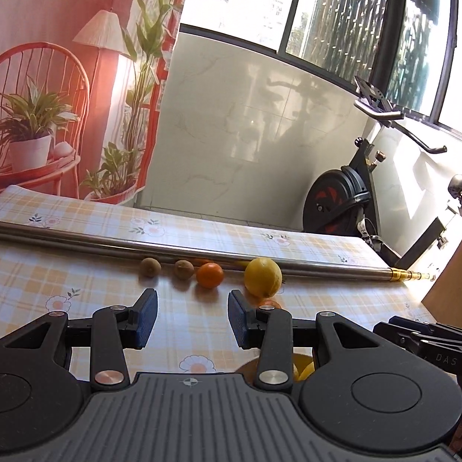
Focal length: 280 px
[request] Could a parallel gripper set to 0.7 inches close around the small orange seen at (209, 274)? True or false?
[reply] False.
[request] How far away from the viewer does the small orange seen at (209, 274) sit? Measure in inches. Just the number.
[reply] 14.9
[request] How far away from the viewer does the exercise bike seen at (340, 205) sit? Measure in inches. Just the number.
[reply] 48.6
